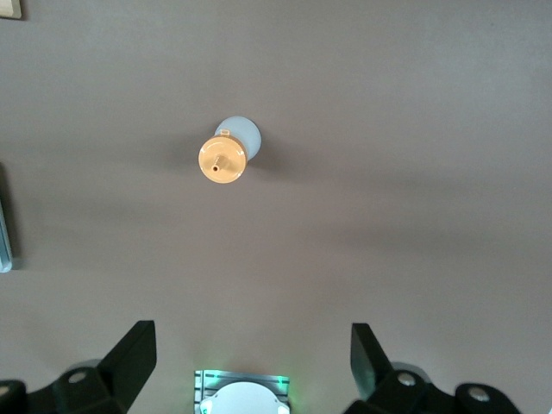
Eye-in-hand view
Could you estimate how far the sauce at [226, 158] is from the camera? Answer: 37.3 cm
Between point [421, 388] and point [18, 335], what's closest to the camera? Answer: Point [421, 388]
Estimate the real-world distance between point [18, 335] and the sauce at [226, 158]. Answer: 61.7 cm
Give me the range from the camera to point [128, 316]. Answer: 63.9 cm
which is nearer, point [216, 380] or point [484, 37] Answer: Point [484, 37]
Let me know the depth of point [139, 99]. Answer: 50.2 cm
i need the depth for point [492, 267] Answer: 59.5 cm
